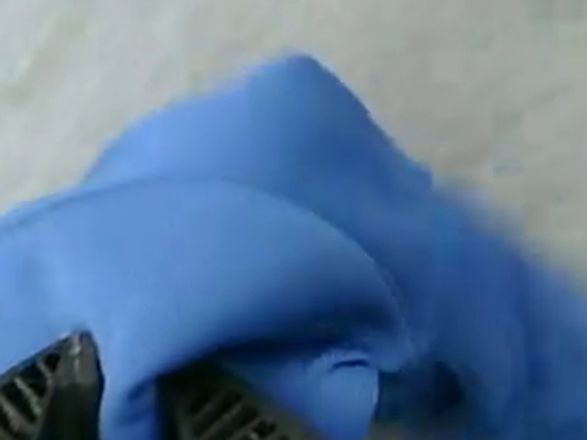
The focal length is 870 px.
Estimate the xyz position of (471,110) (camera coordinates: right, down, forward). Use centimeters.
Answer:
(6.0, -3.8, 30.9)

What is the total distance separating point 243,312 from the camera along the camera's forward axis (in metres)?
0.13

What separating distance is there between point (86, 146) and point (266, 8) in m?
0.08

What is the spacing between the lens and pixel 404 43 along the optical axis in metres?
0.31

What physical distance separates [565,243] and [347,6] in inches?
4.31

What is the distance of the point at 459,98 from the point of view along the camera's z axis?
1.018 ft

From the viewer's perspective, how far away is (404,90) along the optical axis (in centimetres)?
30.9

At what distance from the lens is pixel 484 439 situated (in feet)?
0.81

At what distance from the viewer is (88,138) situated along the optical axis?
0.958 ft

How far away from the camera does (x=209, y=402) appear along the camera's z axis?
116 mm

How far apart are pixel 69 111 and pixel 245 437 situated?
0.21 m

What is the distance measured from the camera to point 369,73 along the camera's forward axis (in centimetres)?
31.0

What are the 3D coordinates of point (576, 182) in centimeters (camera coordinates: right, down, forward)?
(9.2, -1.3, 30.5)

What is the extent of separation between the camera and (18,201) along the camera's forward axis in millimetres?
283

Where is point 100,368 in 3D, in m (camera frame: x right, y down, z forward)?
(-0.027, 0.021, 0.122)

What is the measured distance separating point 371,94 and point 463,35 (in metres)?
0.04

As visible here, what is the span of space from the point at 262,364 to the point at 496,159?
0.19m
